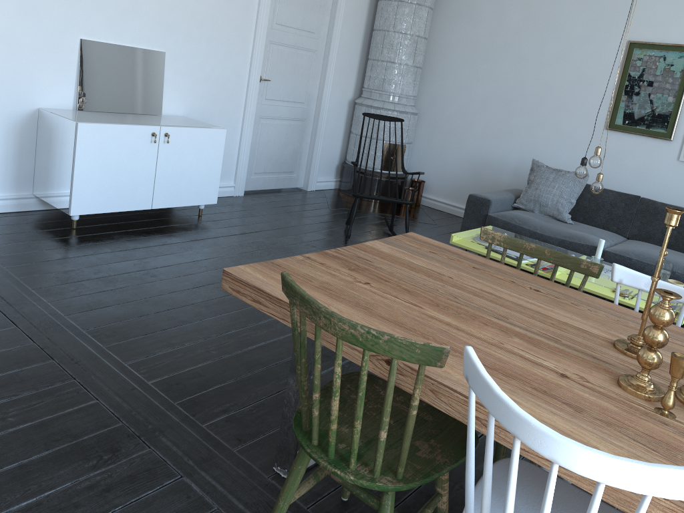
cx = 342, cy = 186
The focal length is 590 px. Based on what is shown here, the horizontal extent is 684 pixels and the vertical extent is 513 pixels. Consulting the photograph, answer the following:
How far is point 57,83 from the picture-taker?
13.5ft

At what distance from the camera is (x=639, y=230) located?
4.94m

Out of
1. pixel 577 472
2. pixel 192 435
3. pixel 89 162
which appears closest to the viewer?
pixel 577 472

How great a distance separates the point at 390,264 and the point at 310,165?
14.5ft

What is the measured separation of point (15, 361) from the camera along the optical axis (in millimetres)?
2321

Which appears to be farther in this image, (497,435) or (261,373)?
(261,373)

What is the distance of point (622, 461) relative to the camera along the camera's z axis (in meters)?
0.90

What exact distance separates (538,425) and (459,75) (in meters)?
5.74

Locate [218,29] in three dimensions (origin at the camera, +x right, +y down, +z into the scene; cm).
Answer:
(-105, -134, 503)

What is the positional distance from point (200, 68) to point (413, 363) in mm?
4240

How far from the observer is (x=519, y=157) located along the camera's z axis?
6.01 meters

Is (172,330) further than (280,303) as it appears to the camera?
Yes

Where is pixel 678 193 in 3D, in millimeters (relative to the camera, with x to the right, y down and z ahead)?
(2933, 61, 5130)

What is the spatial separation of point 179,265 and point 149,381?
52.4 inches

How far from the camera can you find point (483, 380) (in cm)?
107

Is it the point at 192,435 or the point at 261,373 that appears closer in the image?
the point at 192,435

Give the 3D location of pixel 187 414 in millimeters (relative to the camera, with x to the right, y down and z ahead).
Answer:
(-570, 841, 2169)

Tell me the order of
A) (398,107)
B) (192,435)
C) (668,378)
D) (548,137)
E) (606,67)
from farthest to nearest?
1. (398,107)
2. (548,137)
3. (606,67)
4. (192,435)
5. (668,378)

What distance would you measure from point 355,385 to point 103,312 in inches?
64.9

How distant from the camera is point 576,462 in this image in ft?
3.05

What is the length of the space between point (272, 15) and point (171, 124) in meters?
3.84

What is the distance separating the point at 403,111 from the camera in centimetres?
630

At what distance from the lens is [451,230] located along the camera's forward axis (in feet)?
18.8
